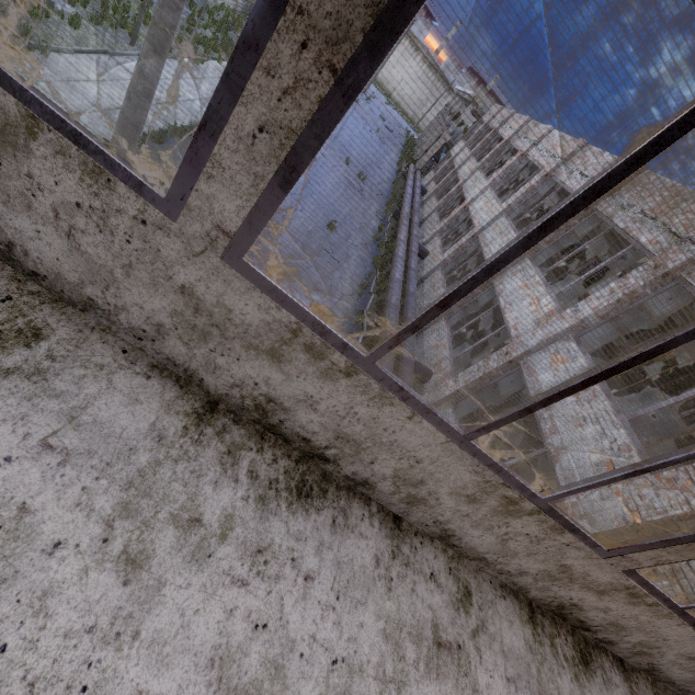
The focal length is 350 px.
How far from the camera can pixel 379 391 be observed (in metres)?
1.75

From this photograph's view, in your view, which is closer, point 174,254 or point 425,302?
point 174,254

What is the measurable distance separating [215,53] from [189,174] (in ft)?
76.2

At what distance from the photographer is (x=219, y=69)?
17388mm

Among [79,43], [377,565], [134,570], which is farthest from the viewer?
[79,43]

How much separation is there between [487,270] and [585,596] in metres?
2.96

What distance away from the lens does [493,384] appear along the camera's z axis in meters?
9.48

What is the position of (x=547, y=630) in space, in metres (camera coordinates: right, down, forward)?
(1.63, 2.31, 2.85)

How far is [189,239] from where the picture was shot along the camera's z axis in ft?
4.65

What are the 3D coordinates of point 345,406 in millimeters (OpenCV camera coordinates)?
(-10, 312, 1860)

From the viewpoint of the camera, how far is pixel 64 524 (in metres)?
1.30

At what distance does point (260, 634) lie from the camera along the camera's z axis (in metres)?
1.53

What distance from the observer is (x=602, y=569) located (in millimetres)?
2429

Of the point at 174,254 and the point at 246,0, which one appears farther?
the point at 246,0

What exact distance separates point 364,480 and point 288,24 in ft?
7.19

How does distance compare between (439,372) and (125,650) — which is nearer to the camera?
(125,650)

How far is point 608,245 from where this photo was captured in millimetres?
18651

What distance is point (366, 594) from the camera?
6.44ft

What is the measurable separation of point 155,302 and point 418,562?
2.26 metres

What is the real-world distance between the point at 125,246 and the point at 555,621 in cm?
416

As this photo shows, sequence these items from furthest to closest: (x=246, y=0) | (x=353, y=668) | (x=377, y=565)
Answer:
1. (x=246, y=0)
2. (x=377, y=565)
3. (x=353, y=668)

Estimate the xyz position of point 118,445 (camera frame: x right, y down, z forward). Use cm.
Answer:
(-102, 44, 156)

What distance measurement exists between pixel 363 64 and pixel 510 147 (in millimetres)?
25208
